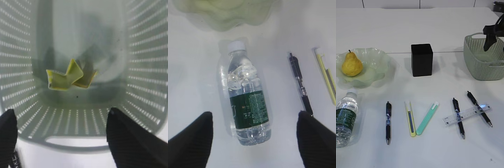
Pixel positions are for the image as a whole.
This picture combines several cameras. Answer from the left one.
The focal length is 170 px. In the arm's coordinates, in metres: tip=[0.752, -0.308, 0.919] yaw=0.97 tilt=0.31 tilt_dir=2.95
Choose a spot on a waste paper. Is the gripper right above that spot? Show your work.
Waste paper: at (68, 76)
Spot straight below the gripper: (68, 88)
Error right in the picture ~ 0.000 m
Error up in the picture ~ 0.014 m
Picture right, in the arm's axes = (cos(yaw), sin(yaw)) = (cos(0.97), sin(0.97)) = (0.565, 0.825)
Picture up, in the arm's axes = (-sin(yaw), cos(yaw)) = (-0.825, 0.565)
Move = error right * picture right + error up * picture up = 0.000 * (0.565, 0.825) + 0.014 * (-0.825, 0.565) = (-0.012, 0.008) m
Goal = tip + move = (0.752, -0.308) + (-0.012, 0.008) = (0.740, -0.300) m
Distance to move = sqrt((-0.012)**2 + 0.008**2) = 0.014 m
Lined up (within 0.02 m)? 0.014 < 0.02, so yes
